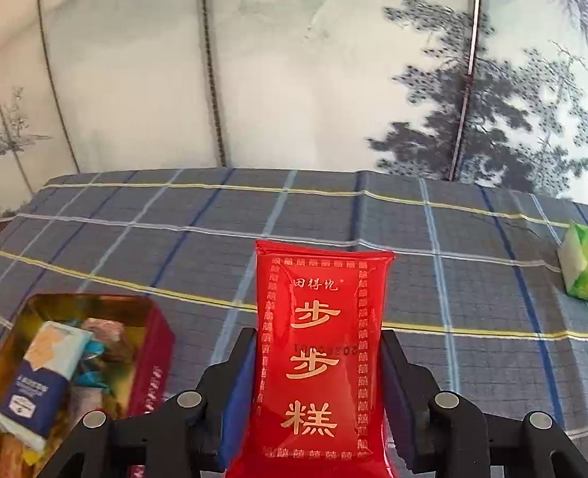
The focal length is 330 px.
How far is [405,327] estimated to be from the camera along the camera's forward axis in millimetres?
282

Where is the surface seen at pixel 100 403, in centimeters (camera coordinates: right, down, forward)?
(-17.4, 14.1, 22.5)

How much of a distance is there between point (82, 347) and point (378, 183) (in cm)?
42.2

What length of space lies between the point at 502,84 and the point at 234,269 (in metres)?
0.66

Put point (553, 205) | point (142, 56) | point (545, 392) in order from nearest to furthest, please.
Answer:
point (545, 392), point (553, 205), point (142, 56)

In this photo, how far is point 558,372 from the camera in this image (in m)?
0.22

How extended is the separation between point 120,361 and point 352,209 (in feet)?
1.05

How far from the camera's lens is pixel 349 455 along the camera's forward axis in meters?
0.08

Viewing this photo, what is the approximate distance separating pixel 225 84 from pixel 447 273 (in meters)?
0.61

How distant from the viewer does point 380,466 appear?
80mm

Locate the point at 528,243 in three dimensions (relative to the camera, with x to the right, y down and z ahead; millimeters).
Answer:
(312, 3, 357)

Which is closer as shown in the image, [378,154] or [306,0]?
[306,0]

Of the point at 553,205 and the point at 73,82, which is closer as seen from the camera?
the point at 553,205

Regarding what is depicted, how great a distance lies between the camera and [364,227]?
0.39m

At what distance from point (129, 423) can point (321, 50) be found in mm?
679

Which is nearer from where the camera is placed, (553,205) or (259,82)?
(553,205)

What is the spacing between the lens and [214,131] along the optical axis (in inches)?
29.67

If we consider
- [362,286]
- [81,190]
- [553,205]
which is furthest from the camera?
[81,190]

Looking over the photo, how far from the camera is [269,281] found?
4.71 inches

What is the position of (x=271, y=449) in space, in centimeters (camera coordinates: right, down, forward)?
(-0.8, 6.5, 8.6)

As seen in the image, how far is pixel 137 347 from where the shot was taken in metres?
0.28

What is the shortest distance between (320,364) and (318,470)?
3.5 cm

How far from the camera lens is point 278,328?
110 mm
